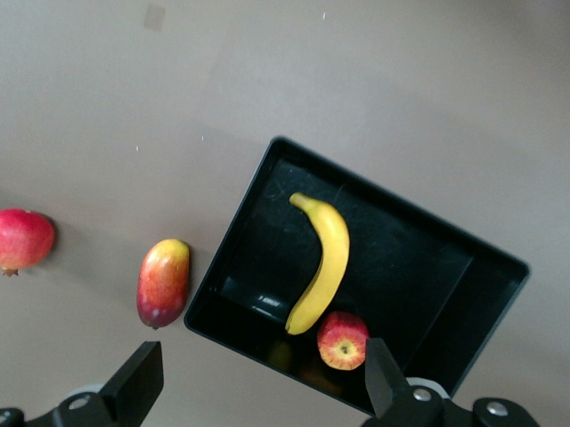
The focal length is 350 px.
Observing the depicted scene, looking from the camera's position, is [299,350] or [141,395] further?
[299,350]

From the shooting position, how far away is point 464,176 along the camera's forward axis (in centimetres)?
45.7

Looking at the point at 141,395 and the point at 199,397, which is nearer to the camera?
the point at 141,395

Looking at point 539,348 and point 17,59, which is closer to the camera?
point 17,59

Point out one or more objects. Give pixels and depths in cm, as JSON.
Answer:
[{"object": "red pomegranate", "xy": [22, 238], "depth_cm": 42.0}, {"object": "box", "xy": [419, 268], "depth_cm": 47.8}]

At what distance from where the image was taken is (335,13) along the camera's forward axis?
42.9 cm

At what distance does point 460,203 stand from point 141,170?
432mm

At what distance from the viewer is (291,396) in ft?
1.68

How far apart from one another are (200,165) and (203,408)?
1.194 feet

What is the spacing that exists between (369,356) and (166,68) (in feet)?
1.43

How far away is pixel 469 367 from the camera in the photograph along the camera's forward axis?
1.293 feet

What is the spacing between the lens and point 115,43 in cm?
43.8

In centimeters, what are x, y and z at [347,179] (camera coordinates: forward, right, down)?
(40.8, 7.1, -4.5)

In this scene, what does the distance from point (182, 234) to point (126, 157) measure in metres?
0.13

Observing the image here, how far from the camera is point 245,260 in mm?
481

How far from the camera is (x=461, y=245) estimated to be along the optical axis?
468mm

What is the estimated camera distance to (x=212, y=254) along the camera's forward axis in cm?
48.0

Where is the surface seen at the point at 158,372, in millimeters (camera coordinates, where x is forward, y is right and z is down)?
(148, -55, 67)
